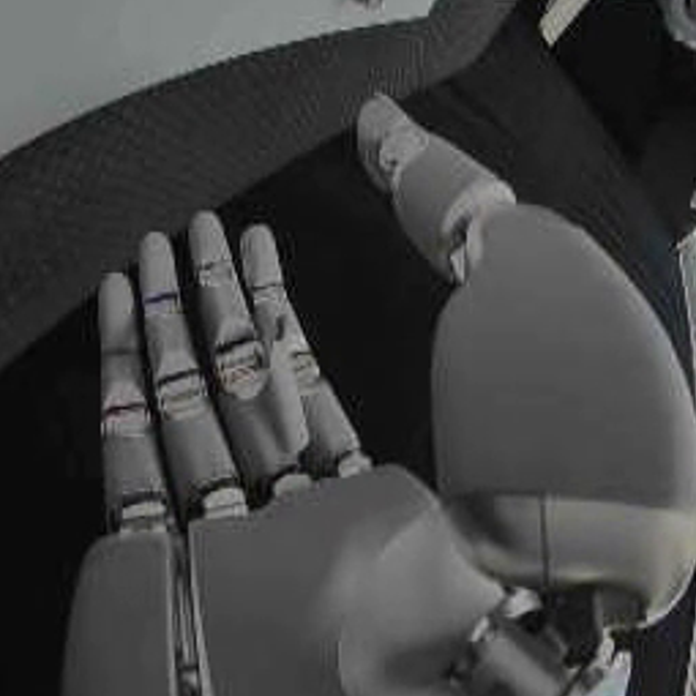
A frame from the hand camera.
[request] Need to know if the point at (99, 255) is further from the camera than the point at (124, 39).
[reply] yes
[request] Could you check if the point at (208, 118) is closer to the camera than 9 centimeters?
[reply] no
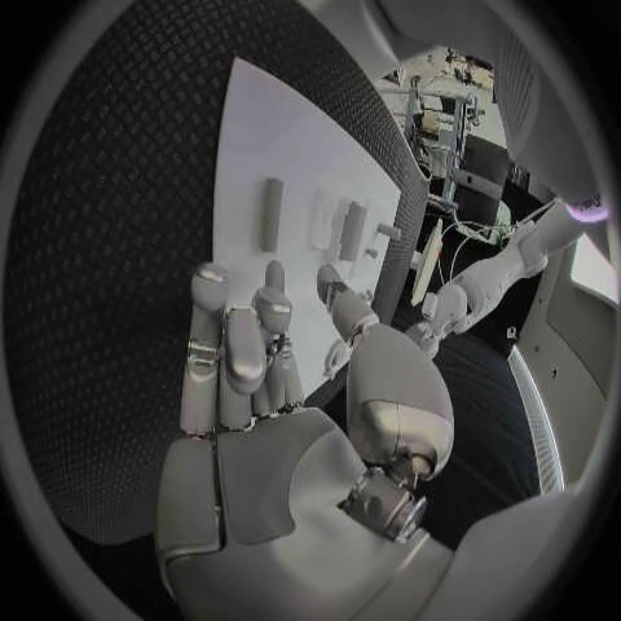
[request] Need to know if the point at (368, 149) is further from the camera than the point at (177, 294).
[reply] yes
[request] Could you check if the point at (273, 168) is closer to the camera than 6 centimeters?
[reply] no
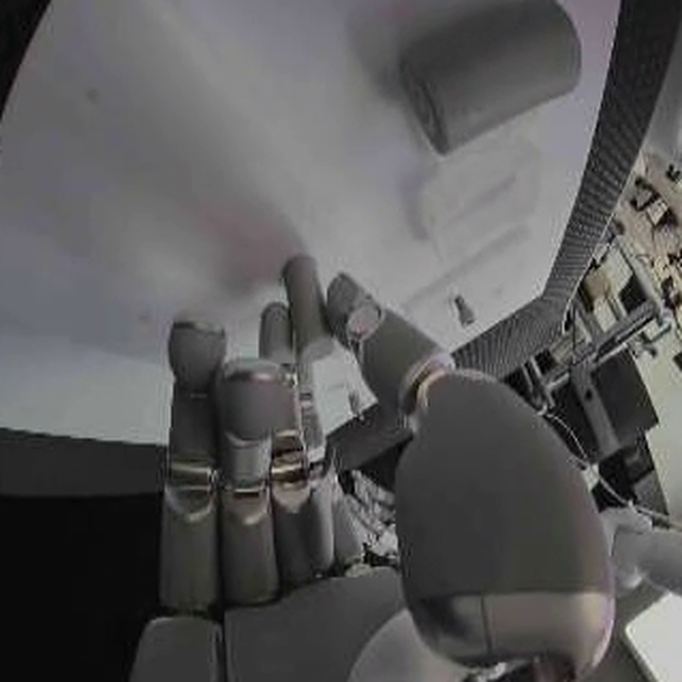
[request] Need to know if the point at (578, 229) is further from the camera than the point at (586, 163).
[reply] yes
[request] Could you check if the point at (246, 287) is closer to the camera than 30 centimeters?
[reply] yes
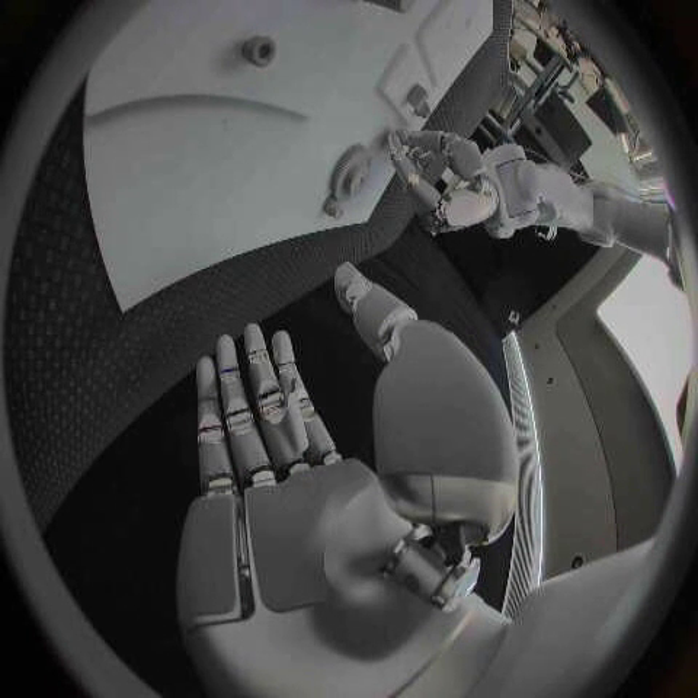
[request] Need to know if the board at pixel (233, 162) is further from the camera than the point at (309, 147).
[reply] no
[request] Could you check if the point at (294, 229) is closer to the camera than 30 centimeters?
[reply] yes
